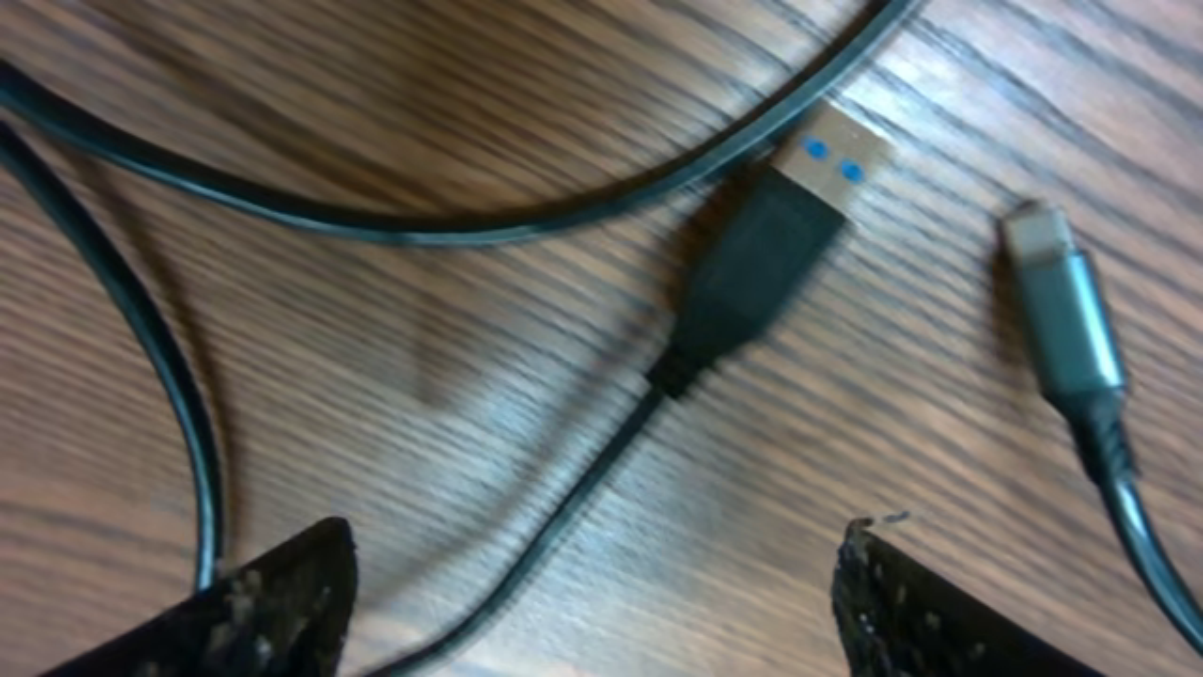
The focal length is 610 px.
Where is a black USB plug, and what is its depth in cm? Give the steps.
Position in the image: (786, 224)
Opposite edges: (665, 392), (857, 123)
Size in pixels = sqrt((857 - 665)^2 + (392 - 123)^2) = 330 px
Real size: about 5.0 cm
Distance = focal length * real size / size in pixels = 610 * 5.0 / 330 = 9.2 cm
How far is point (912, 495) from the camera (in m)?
0.118
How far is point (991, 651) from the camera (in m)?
0.060
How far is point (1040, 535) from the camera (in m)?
0.121
